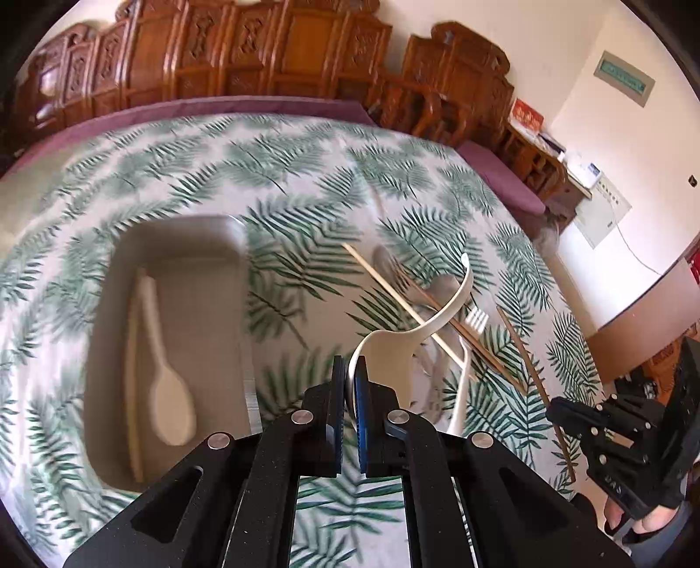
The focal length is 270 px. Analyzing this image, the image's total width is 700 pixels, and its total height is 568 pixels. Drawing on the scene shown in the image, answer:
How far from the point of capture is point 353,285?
0.27 meters

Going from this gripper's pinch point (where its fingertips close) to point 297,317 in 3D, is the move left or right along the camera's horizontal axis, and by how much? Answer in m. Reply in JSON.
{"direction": "left", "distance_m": 0.045}

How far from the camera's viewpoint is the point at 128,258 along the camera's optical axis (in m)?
0.17

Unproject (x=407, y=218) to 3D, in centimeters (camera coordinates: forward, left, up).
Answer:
(36.1, -8.1, 11.1)

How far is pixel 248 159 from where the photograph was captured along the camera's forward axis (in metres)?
0.35

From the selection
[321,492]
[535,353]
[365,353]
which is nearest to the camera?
[365,353]

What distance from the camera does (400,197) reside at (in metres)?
0.39

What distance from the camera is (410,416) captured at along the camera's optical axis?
0.257ft

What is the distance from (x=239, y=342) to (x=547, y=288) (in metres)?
0.48

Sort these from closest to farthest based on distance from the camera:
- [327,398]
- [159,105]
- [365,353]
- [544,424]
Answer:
[327,398] → [365,353] → [544,424] → [159,105]

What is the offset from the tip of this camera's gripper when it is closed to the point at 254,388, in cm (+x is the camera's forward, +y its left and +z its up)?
(5.7, 7.2, -3.4)

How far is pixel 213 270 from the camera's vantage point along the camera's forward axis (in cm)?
22.9

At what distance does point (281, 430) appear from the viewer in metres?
0.07

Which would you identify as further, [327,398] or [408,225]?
[408,225]

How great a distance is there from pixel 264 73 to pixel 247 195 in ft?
3.17

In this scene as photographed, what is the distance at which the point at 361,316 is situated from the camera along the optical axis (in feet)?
0.82

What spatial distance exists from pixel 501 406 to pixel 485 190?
494mm

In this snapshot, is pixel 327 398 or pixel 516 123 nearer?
pixel 327 398

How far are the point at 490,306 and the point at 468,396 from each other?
0.433ft

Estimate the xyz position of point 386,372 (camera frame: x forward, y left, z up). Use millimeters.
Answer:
(139, -20, -40)

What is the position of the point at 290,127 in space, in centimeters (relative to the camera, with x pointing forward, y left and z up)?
(45.0, 11.7, 34.0)

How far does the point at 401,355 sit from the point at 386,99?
1065 millimetres

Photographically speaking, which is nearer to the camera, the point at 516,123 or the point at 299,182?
the point at 299,182

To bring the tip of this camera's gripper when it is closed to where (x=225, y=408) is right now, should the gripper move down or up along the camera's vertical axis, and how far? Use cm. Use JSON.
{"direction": "down", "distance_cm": 4.7}

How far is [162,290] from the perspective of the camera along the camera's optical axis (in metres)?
0.20

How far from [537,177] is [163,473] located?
158.3 centimetres

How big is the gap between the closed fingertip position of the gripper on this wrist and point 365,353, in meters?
0.01
